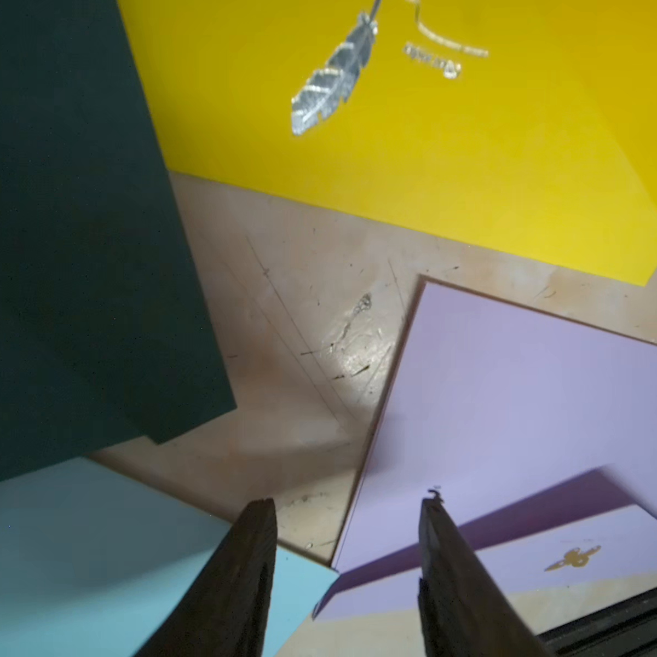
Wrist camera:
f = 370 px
Prompt: Sideways adjustment for the lilac envelope at (562, 425)? Tell me briefly.
Response: That's 8.2 centimetres right.

Prompt: How much does the wrist need to advance for the fingertips to be even with the lilac envelope at (562, 425)? Tell me briefly.
Response: 4.2 centimetres ahead.

